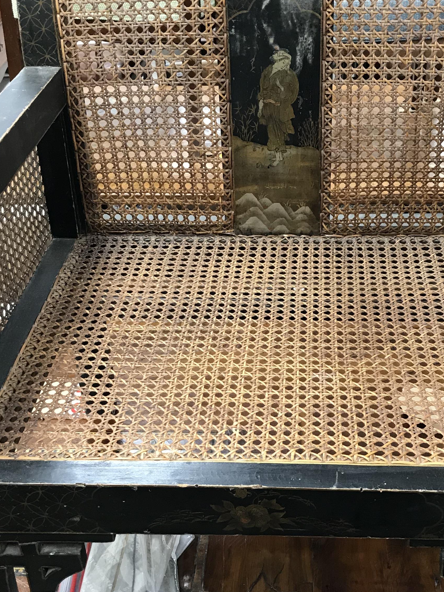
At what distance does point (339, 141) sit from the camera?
1.28 m

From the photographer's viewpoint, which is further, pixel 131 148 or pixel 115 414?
pixel 131 148

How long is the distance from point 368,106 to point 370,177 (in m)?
0.11

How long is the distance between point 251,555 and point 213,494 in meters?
0.50

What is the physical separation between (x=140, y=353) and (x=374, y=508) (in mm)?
378

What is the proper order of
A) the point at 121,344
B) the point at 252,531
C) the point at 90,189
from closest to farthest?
the point at 252,531, the point at 121,344, the point at 90,189

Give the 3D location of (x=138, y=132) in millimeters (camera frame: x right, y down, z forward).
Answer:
(-129, -253, 1305)

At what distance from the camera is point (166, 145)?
1307 mm

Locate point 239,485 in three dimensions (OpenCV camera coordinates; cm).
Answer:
(2, 21, 91)

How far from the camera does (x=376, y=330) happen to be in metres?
1.12

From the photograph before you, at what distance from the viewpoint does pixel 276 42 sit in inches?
48.5

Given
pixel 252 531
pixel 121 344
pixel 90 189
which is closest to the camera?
pixel 252 531

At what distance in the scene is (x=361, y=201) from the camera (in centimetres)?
131

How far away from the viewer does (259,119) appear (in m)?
1.28

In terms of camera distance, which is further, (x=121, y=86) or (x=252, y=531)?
(x=121, y=86)

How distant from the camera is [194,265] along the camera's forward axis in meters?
1.28

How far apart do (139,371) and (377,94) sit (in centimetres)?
55

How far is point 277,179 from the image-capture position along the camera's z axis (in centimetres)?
131

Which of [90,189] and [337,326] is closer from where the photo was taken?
[337,326]

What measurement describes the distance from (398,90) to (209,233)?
0.37 meters

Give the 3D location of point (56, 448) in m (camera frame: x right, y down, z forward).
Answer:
(-0.19, 0.17, 0.97)

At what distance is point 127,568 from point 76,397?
411mm

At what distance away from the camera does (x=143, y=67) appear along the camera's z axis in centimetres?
126
